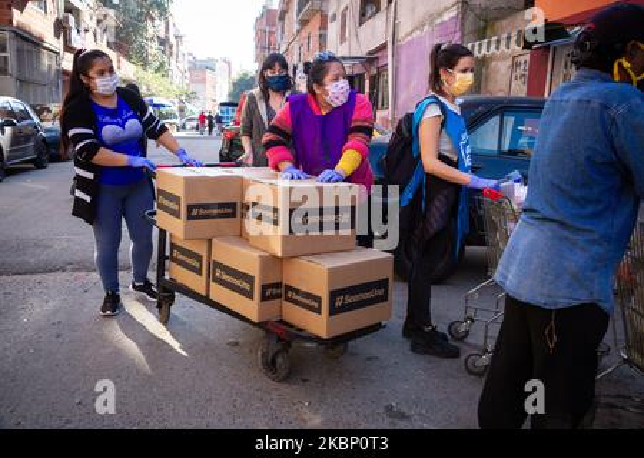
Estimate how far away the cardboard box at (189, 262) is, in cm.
347.3
